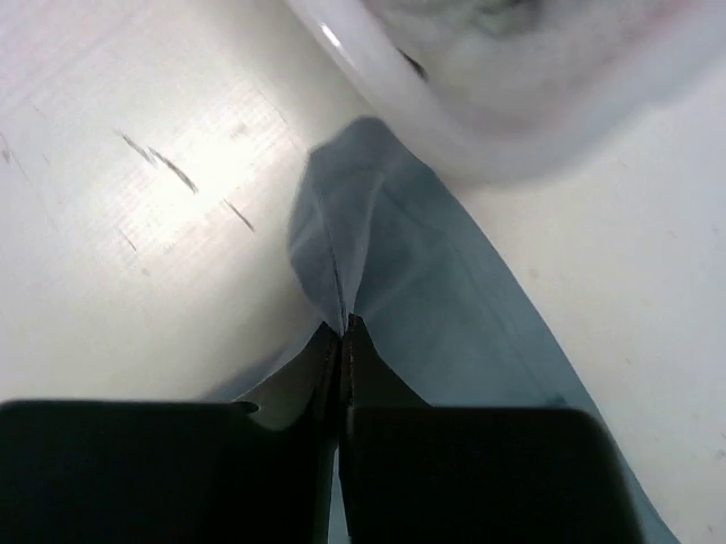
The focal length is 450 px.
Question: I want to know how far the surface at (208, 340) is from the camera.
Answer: Roughly 0.216 meters from the viewpoint.

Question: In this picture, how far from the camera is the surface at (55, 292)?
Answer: Looks like 0.201 meters.

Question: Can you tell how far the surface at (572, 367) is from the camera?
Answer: Depth: 0.253 meters.

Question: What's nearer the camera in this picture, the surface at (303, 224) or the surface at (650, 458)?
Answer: The surface at (303, 224) is in front.

